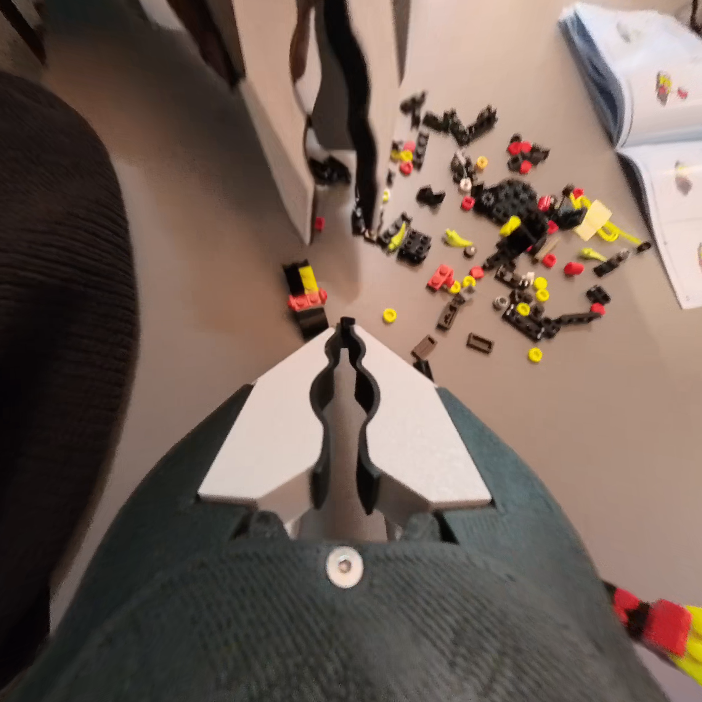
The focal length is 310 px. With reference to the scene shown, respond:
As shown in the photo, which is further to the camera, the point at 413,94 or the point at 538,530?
the point at 413,94

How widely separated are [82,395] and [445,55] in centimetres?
33.8

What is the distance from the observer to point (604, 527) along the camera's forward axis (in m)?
0.18

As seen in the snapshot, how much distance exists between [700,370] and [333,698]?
11.57 inches

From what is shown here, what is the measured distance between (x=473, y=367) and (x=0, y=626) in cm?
25.2

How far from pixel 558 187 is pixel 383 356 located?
0.22 m

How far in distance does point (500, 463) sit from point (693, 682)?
0.755 feet

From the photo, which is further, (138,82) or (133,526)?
(138,82)

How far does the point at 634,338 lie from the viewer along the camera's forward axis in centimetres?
21.0

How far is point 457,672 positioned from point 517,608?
0.042 ft

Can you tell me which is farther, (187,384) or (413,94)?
(413,94)

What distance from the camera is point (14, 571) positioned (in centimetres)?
12.3

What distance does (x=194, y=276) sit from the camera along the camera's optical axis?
7.19 inches

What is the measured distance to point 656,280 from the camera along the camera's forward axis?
222 mm

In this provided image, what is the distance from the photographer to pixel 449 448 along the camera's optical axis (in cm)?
7.5

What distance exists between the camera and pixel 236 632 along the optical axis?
0.138ft

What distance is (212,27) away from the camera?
4.27 inches

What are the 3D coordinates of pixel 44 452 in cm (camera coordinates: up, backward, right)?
(-4.4, -13.1, -13.4)

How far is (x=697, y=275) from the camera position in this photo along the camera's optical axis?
22.7 cm

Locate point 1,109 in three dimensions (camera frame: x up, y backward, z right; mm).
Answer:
(113, -143, -164)

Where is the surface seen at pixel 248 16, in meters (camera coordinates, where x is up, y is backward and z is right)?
(0.117, -0.109, -0.036)

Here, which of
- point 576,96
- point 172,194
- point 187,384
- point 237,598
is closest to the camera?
point 237,598

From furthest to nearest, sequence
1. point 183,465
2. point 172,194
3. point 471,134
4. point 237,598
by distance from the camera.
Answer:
1. point 471,134
2. point 172,194
3. point 183,465
4. point 237,598
